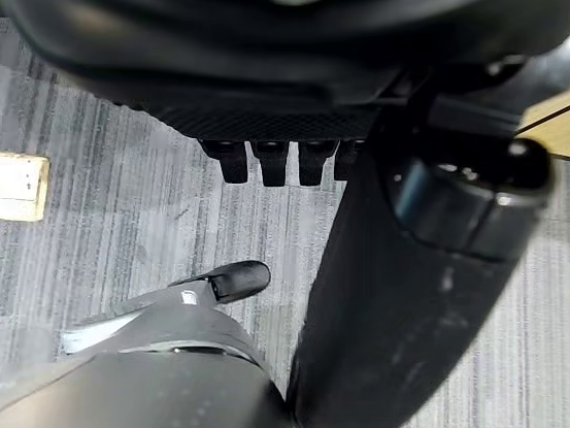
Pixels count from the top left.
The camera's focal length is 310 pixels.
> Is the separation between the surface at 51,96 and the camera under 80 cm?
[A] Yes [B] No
A
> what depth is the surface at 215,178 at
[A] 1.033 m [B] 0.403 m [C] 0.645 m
C
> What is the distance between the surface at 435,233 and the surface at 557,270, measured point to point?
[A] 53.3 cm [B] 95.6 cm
B
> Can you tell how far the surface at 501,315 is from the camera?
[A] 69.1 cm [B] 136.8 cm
A
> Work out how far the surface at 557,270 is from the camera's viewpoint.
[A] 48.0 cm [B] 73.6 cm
B
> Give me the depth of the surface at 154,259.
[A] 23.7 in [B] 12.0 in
A
